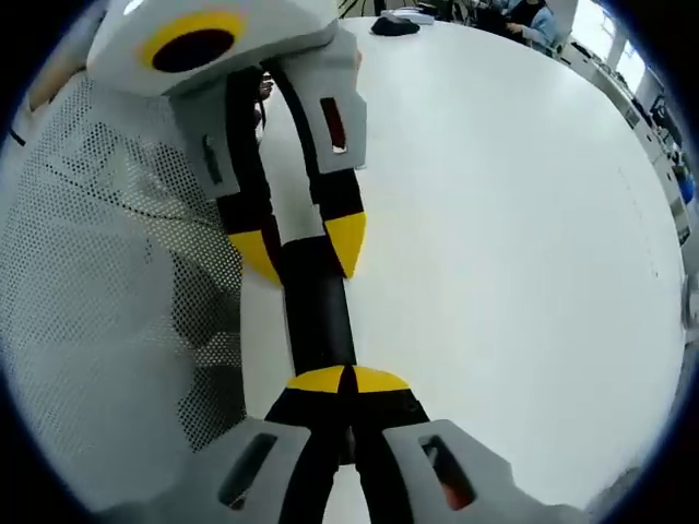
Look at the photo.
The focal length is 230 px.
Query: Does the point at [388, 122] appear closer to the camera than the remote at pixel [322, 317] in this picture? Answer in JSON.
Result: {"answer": false}
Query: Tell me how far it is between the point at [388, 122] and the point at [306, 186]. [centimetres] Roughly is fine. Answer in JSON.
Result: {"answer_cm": 10}
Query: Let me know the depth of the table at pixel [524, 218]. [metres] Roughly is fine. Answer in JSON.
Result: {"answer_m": 0.15}
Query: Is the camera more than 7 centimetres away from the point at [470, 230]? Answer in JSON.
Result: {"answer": true}
